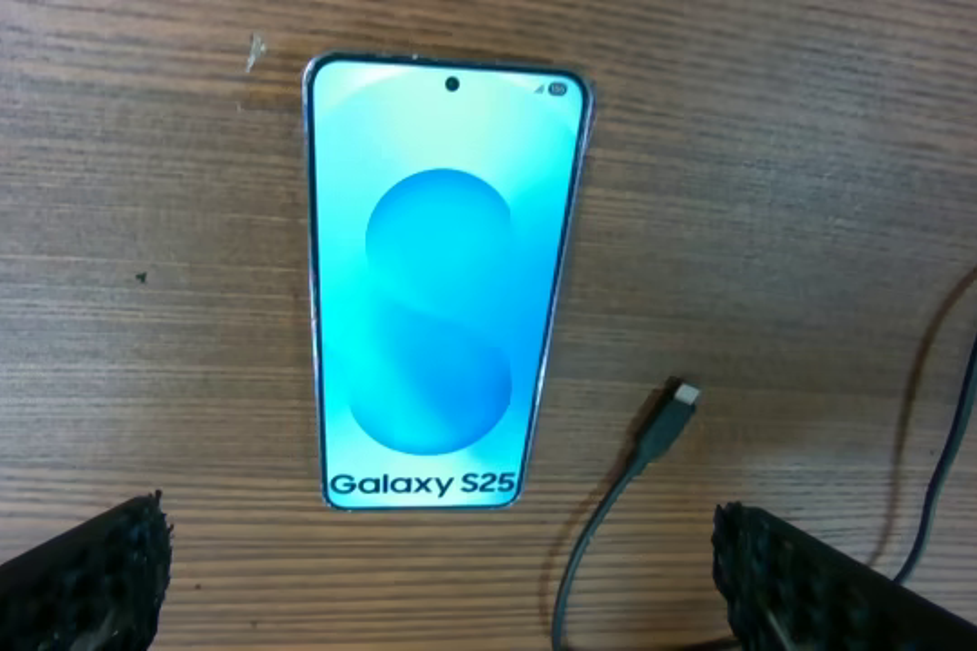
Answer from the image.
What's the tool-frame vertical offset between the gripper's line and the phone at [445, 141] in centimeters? It's 5 cm up.
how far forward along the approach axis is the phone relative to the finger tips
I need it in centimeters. Approximately 8 cm.
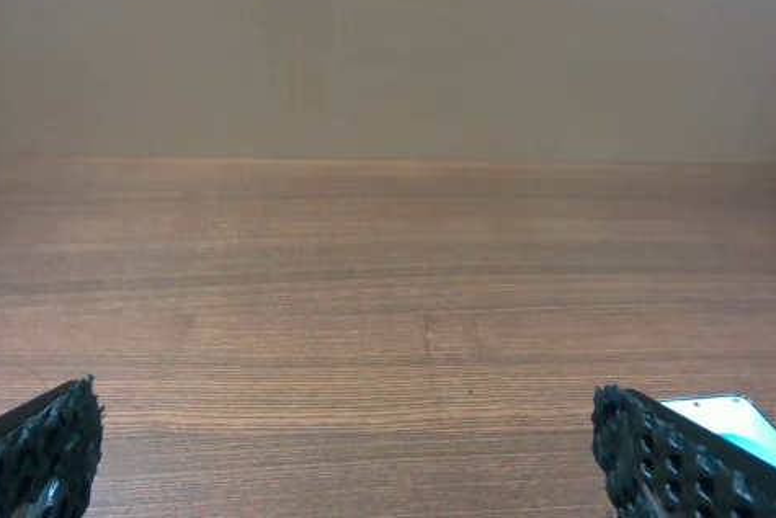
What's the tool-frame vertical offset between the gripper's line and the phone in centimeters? It's 16 cm down.
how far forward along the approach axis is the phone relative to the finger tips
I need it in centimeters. Approximately 16 cm.
